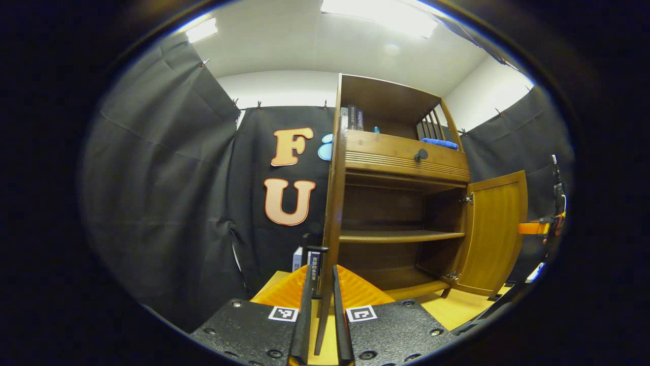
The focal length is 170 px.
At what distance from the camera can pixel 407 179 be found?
46.1 centimetres

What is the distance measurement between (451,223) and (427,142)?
0.405 metres

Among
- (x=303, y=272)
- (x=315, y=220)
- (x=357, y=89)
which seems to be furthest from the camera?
(x=315, y=220)

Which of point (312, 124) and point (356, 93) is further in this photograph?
point (312, 124)

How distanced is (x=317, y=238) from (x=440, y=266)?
0.703 meters

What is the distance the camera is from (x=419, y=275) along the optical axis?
0.591 m

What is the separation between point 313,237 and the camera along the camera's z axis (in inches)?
35.90

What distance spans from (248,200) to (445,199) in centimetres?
112.1

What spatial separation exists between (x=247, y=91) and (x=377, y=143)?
1.988m

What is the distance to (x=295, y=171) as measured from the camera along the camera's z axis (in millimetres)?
966

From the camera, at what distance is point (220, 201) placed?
0.832m

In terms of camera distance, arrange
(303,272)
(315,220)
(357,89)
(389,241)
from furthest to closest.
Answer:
(315,220) → (357,89) → (389,241) → (303,272)

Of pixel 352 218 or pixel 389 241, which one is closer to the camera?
pixel 389 241

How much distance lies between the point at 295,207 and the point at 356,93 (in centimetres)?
79.8

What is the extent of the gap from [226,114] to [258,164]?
50.6 centimetres

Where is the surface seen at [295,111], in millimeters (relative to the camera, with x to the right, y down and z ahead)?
(-207, -620, 1075)

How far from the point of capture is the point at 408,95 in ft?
2.099

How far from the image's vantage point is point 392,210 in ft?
2.552

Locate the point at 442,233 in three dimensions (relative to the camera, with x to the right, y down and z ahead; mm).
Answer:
(460, 211, 480)

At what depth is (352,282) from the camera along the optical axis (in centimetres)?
10.0

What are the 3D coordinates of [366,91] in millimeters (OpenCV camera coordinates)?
(216, -542, 675)

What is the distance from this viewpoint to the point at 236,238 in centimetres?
88.7

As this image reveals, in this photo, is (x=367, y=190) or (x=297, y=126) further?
(x=297, y=126)
